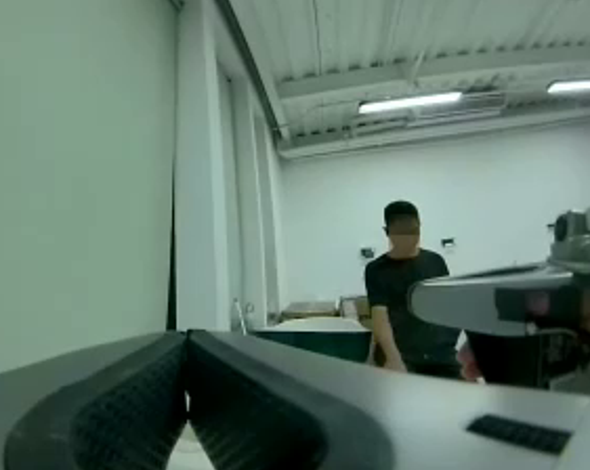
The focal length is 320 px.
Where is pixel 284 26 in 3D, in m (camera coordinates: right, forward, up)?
(0.008, 2.289, 1.689)

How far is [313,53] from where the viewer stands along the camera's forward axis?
2.75 metres

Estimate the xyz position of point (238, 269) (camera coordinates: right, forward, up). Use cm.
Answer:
(-38.9, 223.6, -25.0)

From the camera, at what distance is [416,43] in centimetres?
279.1

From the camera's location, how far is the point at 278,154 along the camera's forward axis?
4.34 m

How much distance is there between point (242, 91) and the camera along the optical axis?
245.2 centimetres

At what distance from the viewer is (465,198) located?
164.78 inches

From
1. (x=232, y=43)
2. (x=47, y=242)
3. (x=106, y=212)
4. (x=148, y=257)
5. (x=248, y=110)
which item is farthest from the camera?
(x=248, y=110)

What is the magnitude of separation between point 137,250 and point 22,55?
0.76 meters

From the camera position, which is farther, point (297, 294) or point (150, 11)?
point (297, 294)

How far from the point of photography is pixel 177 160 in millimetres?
1398

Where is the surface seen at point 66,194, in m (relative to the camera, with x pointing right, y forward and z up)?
(-0.586, 0.668, 0.093)

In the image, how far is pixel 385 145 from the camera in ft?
14.24

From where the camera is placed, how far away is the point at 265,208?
10.005 ft

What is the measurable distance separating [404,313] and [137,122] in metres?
1.48

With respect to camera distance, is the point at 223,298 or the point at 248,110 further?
the point at 248,110

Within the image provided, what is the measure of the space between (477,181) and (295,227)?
2.50m

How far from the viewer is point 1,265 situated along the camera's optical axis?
45.9 cm

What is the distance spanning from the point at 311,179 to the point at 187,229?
3202 mm

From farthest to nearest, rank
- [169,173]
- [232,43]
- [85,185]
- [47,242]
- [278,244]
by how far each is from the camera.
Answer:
[278,244] → [232,43] → [169,173] → [85,185] → [47,242]

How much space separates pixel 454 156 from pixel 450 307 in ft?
15.21

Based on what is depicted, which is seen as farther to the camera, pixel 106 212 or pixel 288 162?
pixel 288 162

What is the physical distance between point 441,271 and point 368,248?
264.0 cm
